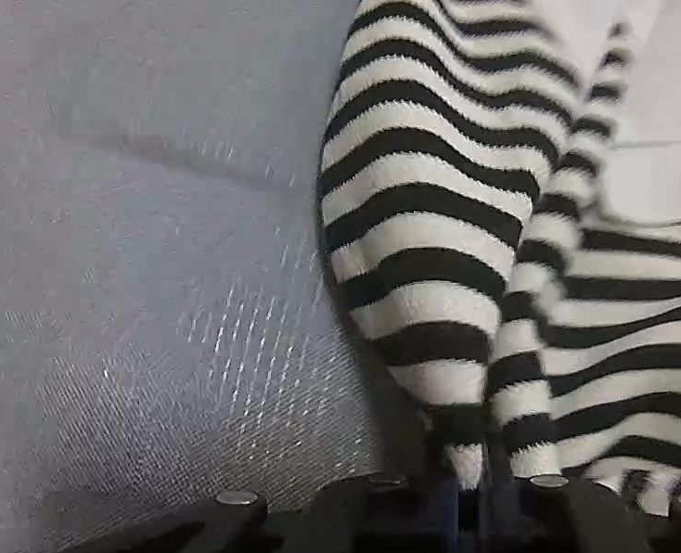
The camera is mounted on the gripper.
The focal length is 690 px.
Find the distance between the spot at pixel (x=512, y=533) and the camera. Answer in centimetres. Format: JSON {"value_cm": 9.7}
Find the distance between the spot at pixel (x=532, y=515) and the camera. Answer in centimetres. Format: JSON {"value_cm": 10.0}
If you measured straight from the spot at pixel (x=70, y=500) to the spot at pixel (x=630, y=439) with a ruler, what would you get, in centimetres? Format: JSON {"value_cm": 16.9}
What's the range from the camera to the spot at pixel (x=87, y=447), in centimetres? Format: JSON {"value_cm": 19.3}
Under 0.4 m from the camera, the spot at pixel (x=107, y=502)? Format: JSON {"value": true}
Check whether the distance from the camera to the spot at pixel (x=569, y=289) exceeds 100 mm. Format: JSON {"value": true}
